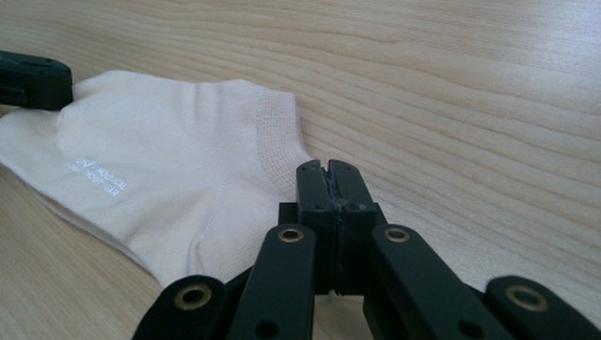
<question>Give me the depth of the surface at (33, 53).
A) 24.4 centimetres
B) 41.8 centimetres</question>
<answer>A</answer>
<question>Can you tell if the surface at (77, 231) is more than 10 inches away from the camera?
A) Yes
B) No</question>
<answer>B</answer>
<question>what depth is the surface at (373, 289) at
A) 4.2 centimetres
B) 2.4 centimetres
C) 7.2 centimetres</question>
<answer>C</answer>
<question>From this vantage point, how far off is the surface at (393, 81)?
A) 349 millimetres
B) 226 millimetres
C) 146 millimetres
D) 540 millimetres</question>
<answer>C</answer>
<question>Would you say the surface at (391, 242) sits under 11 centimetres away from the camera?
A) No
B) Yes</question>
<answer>B</answer>
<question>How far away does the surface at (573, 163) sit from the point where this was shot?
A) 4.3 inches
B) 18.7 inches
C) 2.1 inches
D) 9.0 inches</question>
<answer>A</answer>
